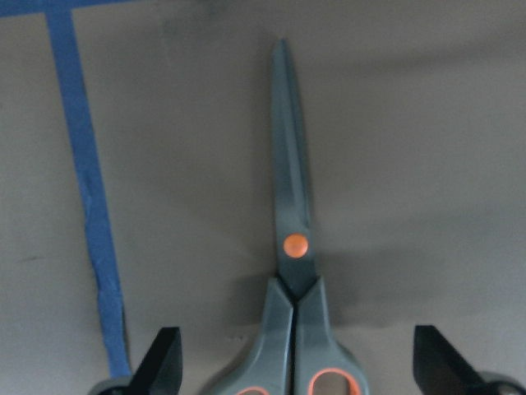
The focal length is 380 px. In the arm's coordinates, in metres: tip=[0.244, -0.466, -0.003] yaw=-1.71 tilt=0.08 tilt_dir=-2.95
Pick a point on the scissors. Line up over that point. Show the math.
Scissors: at (293, 239)
Going straight down, the gripper lands at: (294, 335)
Error right in the picture ≈ -0.001 m
Error up in the picture ≈ 0.041 m
Picture right, in the arm's axes = (cos(yaw), sin(yaw)) = (cos(-1.71), sin(-1.71)) = (-0.139, -0.990)
Picture up, in the arm's axes = (-sin(yaw), cos(yaw)) = (0.990, -0.139)
Move = error right × picture right + error up × picture up = -0.001 × (-0.139, -0.990) + 0.041 × (0.990, -0.139) = (0.041, -0.005) m
Goal = tip + move = (0.244, -0.466) + (0.041, -0.005) = (0.285, -0.471) m
Length of the move = √(0.041² + (-0.005)²) = 0.041 m
Lined up already (within 0.02 m)? 0.041 ≥ 0.02, so no
